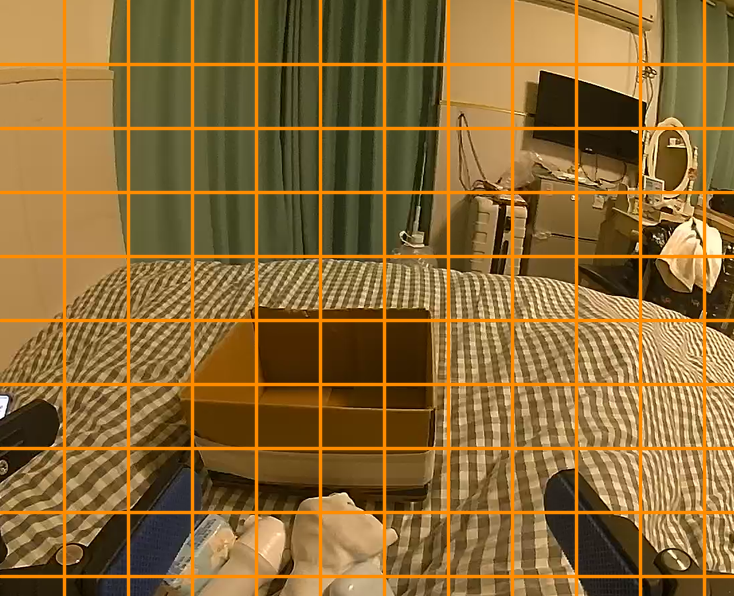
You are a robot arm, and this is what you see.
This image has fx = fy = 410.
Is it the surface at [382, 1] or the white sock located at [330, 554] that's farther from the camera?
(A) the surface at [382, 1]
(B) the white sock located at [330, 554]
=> (A) the surface at [382, 1]
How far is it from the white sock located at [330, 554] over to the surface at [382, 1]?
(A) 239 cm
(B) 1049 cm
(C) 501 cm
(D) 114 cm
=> (A) 239 cm
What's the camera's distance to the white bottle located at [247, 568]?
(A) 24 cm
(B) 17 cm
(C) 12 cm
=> (A) 24 cm
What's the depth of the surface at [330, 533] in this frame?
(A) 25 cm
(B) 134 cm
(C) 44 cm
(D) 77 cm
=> (A) 25 cm
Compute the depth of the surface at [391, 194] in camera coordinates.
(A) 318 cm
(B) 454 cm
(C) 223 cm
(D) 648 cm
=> (C) 223 cm
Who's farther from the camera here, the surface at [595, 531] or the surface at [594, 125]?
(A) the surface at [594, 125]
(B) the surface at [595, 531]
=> (A) the surface at [594, 125]
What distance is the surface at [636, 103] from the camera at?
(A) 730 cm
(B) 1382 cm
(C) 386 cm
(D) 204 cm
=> (D) 204 cm
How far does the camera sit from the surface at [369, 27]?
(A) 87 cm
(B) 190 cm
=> (B) 190 cm
